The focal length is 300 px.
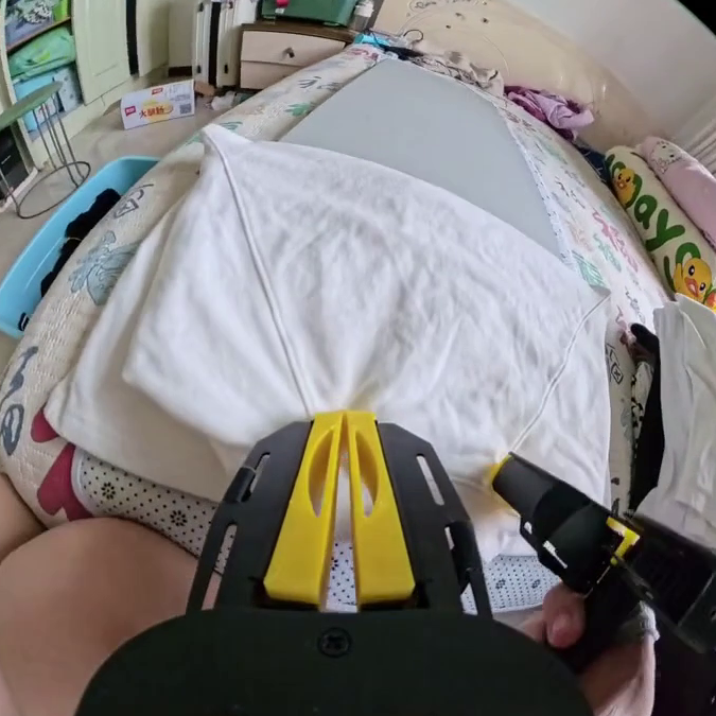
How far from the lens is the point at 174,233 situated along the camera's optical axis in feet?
0.713

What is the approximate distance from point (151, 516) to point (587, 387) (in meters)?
0.432

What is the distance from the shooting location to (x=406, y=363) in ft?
0.743

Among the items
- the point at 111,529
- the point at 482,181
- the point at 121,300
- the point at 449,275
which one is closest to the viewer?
the point at 111,529

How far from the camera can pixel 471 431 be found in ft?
0.724

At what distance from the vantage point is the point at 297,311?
22.1 cm

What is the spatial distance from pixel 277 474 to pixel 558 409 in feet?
0.935

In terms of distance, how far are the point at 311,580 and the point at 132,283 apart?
0.828 ft

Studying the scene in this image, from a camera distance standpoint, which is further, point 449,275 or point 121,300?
point 449,275

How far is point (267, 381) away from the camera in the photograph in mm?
188

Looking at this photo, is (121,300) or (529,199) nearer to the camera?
(121,300)

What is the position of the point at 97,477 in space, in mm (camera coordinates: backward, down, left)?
(-143, 74, 180)

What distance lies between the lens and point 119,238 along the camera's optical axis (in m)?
0.239

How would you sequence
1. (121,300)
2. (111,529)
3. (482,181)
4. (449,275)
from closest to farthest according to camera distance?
(111,529) → (121,300) → (449,275) → (482,181)

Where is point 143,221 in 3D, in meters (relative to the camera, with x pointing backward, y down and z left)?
(-0.256, -0.158, 0.225)

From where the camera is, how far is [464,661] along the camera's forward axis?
0.033m

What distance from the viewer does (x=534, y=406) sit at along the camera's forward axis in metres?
0.249

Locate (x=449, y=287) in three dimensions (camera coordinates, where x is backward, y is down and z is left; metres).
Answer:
(-0.268, -0.066, -0.084)

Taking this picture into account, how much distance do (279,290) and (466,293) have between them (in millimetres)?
169

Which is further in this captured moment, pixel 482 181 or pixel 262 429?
pixel 482 181

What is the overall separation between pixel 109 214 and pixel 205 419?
31.4 cm

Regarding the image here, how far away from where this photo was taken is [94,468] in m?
0.144

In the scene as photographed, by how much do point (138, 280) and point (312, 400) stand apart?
0.176 metres
